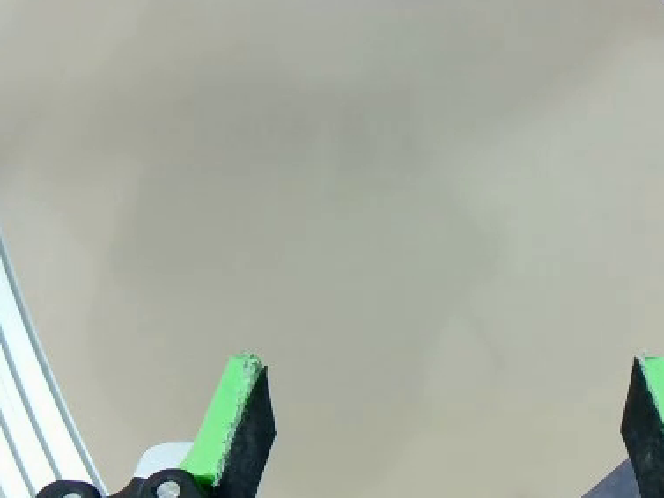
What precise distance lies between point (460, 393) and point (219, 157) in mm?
226

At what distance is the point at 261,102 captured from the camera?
1.503 feet

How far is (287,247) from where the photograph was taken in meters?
0.409

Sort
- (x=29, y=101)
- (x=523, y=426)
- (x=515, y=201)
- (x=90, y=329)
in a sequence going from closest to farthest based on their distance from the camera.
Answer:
(x=523, y=426) → (x=90, y=329) → (x=515, y=201) → (x=29, y=101)

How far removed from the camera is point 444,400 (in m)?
0.366

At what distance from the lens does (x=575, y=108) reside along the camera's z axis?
0.456 m

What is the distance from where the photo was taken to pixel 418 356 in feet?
1.239

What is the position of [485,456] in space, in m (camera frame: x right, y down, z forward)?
(0.086, 0.122, 0.351)

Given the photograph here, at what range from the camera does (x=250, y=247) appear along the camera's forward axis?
16.11 inches

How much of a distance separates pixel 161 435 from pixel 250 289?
0.106 meters

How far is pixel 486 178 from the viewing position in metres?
0.430

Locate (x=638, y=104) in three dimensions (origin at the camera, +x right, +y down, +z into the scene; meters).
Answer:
(0.244, -0.116, 0.460)

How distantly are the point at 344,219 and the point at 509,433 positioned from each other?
0.172 meters

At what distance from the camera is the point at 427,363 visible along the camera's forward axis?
37.6 cm

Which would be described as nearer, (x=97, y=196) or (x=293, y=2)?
(x=97, y=196)

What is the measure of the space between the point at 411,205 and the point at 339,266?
66 mm

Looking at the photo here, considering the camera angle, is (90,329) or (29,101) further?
(29,101)

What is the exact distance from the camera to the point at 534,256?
1.329ft

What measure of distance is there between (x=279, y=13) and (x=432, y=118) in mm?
159

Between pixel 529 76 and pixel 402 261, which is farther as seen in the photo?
pixel 529 76

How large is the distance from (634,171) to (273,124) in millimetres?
269

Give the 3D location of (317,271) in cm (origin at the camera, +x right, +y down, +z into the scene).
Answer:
(-0.9, 1.4, 40.2)

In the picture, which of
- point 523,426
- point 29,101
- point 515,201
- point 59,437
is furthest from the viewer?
point 59,437
